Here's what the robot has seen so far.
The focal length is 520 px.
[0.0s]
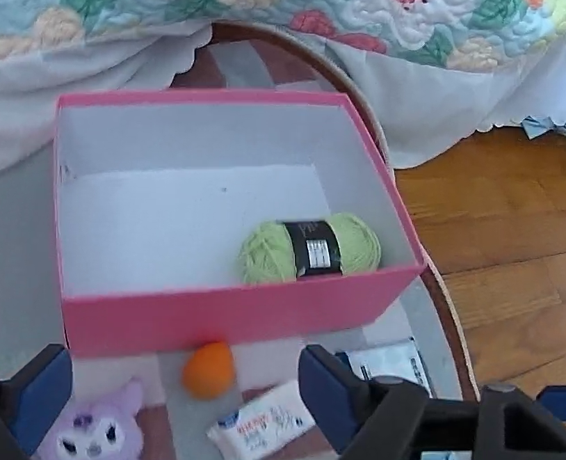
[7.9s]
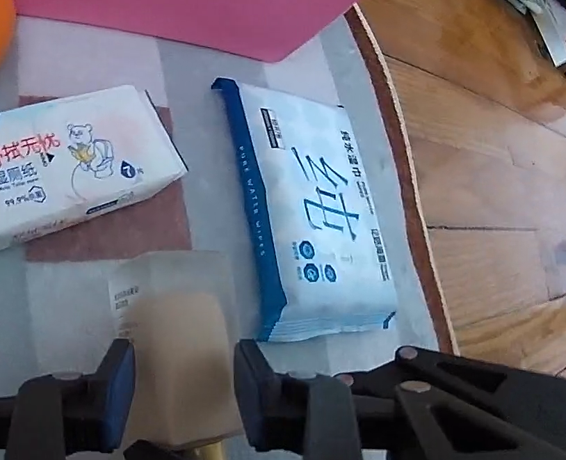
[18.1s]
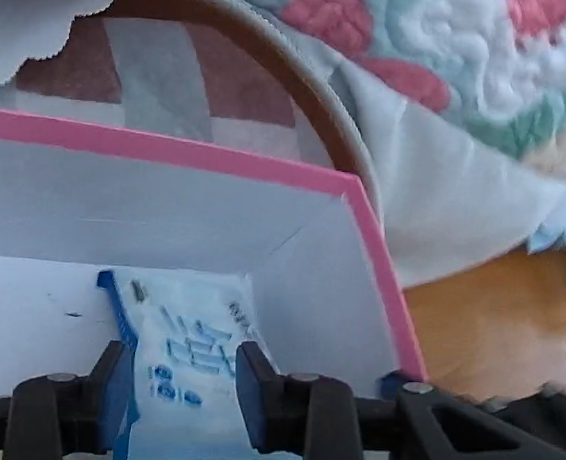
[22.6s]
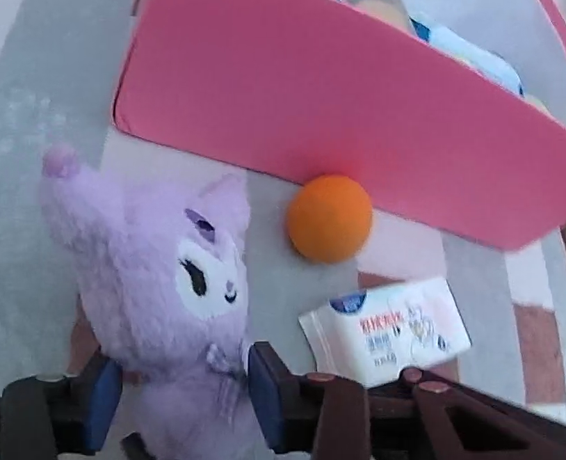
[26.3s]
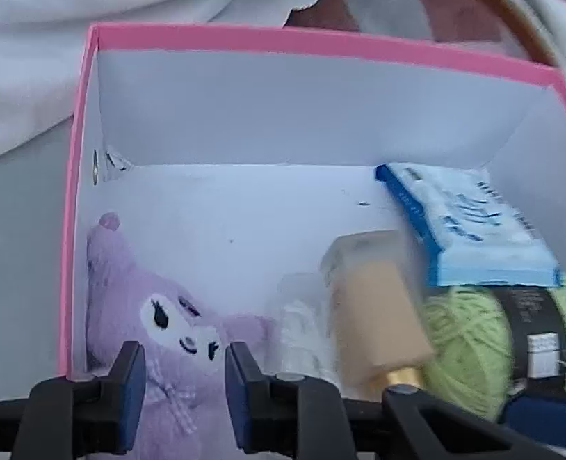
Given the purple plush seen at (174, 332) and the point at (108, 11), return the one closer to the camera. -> The purple plush seen at (174, 332)
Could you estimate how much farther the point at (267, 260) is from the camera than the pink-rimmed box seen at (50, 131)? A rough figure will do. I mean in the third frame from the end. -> 14 cm
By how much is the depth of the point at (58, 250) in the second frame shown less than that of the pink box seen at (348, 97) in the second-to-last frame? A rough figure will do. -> 4 cm
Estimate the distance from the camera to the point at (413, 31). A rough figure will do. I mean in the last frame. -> 37 cm
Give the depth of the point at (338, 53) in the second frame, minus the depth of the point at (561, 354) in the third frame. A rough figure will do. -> -24 cm
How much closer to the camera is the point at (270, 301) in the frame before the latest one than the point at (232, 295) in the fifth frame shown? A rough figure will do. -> 5 cm
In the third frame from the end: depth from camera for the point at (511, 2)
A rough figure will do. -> 21 cm
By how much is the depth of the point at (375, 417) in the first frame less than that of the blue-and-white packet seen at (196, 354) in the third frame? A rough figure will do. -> 14 cm
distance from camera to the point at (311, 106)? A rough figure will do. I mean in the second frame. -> 27 cm
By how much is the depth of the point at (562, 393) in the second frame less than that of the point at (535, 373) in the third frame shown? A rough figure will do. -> 36 cm
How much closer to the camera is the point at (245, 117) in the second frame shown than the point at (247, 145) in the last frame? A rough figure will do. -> 8 cm
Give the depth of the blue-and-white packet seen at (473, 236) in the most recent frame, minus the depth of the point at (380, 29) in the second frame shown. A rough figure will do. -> -12 cm
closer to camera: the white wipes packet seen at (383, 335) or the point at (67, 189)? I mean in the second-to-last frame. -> The point at (67, 189)
